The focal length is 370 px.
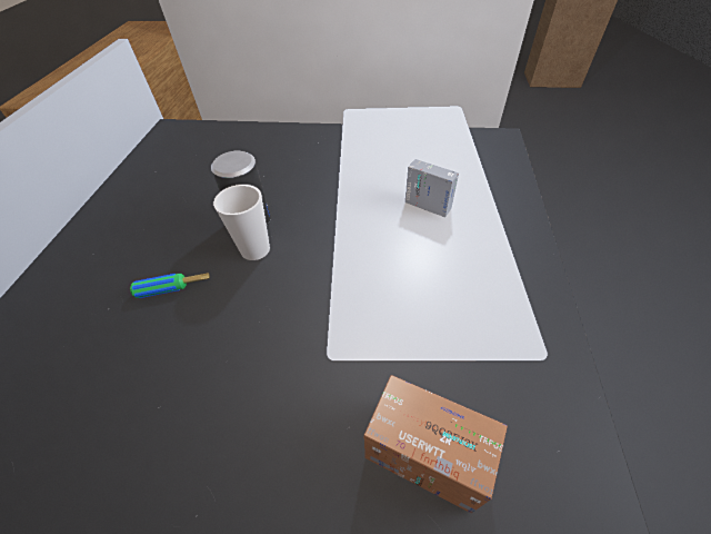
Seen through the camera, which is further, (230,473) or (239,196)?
(239,196)

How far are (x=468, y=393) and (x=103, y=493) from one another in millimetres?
410

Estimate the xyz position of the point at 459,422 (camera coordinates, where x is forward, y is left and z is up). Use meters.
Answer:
(0.344, -0.096, -0.143)

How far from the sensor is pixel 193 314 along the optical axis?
20.90 inches

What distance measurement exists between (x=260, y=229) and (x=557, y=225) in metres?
1.538

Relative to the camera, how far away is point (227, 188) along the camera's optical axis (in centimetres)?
54.6

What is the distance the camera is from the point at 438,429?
0.341m

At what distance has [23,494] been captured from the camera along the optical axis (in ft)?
1.282

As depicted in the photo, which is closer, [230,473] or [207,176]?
[230,473]

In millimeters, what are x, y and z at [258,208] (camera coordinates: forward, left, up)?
(526, 137, 82)

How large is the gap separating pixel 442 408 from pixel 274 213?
45.1 cm

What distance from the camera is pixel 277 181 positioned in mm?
726

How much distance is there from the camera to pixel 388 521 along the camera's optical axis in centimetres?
36.5

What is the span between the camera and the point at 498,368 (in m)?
0.462

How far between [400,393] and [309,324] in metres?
0.190

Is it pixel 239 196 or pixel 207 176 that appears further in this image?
pixel 207 176

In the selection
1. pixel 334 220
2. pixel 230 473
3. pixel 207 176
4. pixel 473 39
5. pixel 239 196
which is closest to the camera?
pixel 230 473

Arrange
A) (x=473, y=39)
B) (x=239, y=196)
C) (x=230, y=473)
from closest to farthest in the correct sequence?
(x=230, y=473), (x=239, y=196), (x=473, y=39)

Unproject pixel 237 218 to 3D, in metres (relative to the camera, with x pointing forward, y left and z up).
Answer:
(0.514, 0.164, 0.067)

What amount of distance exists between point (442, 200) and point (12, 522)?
65.9cm

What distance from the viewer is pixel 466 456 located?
326mm

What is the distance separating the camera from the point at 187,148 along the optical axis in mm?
815

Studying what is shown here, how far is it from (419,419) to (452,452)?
3.8cm
